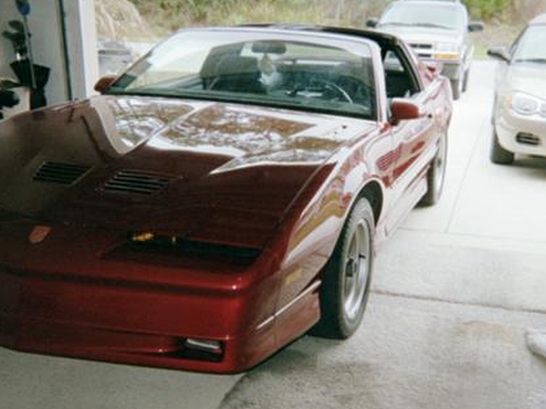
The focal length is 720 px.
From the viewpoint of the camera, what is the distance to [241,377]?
296 centimetres

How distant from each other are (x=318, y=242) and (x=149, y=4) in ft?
36.4

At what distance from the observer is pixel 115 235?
249 cm

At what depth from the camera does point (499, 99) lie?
22.4 ft

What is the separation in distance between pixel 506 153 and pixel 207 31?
3715 mm

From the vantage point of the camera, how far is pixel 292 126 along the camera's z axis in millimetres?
3402

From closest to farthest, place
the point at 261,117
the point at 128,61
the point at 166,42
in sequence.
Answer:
the point at 261,117
the point at 166,42
the point at 128,61

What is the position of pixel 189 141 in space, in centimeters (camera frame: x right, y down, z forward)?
(-36, -27, 314)

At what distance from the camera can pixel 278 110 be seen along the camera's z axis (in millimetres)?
3703

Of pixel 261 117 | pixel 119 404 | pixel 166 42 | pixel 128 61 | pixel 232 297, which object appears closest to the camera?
pixel 232 297

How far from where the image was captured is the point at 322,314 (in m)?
3.08

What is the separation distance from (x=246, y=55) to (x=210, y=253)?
1.97 metres

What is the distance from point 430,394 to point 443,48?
774cm

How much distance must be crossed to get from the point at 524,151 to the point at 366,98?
3.30m

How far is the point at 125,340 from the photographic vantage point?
7.80 feet

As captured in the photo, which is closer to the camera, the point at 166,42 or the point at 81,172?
the point at 81,172

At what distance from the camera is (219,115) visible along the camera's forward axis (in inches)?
140

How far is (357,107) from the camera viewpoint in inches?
147

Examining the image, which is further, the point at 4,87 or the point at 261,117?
the point at 4,87

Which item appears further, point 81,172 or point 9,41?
point 9,41

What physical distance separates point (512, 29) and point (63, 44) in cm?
1291

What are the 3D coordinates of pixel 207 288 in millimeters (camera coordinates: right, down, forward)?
(-207, 268, 2290)

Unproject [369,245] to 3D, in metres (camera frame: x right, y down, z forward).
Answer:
(0.46, 0.20, 3.40)
